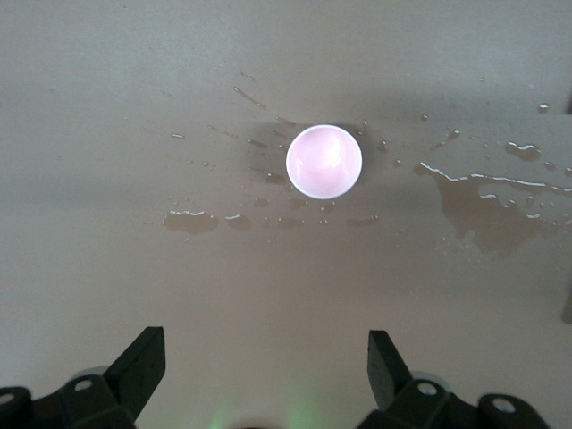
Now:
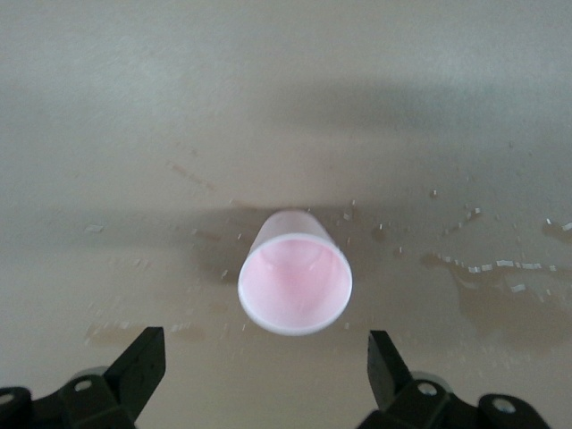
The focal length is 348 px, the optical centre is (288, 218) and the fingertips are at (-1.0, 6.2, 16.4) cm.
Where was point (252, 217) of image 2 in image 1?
[291, 131]
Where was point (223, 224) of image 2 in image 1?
[270, 136]
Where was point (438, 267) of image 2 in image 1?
[426, 175]
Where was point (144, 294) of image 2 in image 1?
[209, 189]
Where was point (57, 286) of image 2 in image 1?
[147, 181]
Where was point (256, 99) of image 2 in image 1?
[300, 42]
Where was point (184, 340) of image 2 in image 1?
[235, 230]
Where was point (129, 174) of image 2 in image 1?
[204, 95]
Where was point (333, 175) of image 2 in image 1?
[351, 101]
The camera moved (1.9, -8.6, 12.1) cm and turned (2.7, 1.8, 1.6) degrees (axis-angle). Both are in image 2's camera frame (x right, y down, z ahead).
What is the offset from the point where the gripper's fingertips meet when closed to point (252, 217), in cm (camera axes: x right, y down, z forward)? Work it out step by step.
In image 1: (291, 131)
Lens distortion: small
With the camera's turn undone = (291, 131) rotated by (-2.7, -1.8, -1.6) degrees = (278, 148)
Parallax in y = 148 − 217 = -69 px
Pixels from centre = 148 − 218 = -70 px
Depth = (focal length × move down − pixels from centre × move ahead) ÷ parallax = (348 × (-8.6) − (-70) × 12.1) ÷ (-69) = (-2992.8 − (-847)) ÷ (-69) = -2145.8 ÷ (-69) = 31.1 cm
Right of the camera = (x − centre x) × depth ÷ focal length = (252 − 288) × 31.1 ÷ 348 = -3.2 cm
Down from the camera = (y − centre y) × depth ÷ focal length = (217 − 218) × 31.1 ÷ 348 = -0.1 cm
From the fingertips = (right, down, depth) − fingertips = (-3.2, -0.1, 31.1) − (-1.0, 6.2, 16.4) = (-2.2, -6.3, 14.7) cm
Between the fingers? no
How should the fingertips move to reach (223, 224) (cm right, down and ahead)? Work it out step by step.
In image 1: (270, 136)
Lens distortion: small
With the camera's turn undone = (270, 136) rotated by (-2.7, -1.8, -1.6) degrees = (257, 154)
Parallax in y = 154 − 224 = -70 px
Pixels from centre = 154 − 218 = -64 px
Depth = (focal length × move down − pixels from centre × move ahead) ÷ parallax = (348 × (-8.6) − (-64) × 12.1) ÷ (-70) = (-2992.8 − (-774.4)) ÷ (-70) = -2218.4 ÷ (-70) = 31.7 cm
Right of the camera = (x − centre x) × depth ÷ focal length = (223 − 288) × 31.7 ÷ 348 = -5.9 cm
Down from the camera = (y − centre y) × depth ÷ focal length = (224 − 218) × 31.7 ÷ 348 = 0.5 cm
From the fingertips = (right, down, depth) − fingertips = (-5.9, 0.5, 31.7) − (-1.0, 6.2, 16.4) = (-4.9, -5.7, 15.3) cm
Between the fingers? no
